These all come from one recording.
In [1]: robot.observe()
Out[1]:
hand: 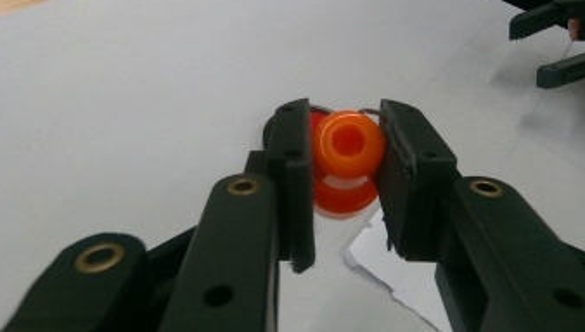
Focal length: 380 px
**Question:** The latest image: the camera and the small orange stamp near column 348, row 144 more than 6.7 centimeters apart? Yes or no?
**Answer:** Yes.

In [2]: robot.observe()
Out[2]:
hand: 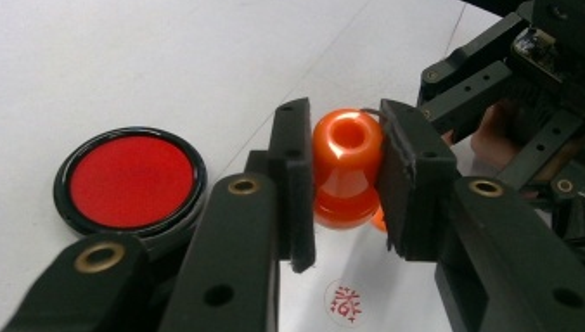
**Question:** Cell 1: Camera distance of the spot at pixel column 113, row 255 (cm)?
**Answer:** 6 centimeters.

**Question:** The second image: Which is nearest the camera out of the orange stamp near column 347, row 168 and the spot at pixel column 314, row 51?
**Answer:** The orange stamp near column 347, row 168.

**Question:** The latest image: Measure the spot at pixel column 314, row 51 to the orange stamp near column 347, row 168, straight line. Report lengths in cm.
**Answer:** 24 centimeters.

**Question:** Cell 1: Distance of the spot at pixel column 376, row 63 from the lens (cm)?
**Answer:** 35 centimeters.

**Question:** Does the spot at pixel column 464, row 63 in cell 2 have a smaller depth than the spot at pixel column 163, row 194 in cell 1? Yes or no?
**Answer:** Yes.

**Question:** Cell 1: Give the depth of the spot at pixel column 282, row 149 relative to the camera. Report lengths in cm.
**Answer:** 9 centimeters.

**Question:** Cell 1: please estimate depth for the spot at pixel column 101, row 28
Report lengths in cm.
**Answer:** 32 centimeters.

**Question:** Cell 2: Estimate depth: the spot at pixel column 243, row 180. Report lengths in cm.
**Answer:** 8 centimeters.

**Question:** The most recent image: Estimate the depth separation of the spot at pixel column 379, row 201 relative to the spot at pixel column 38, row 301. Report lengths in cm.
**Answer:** 5 centimeters.

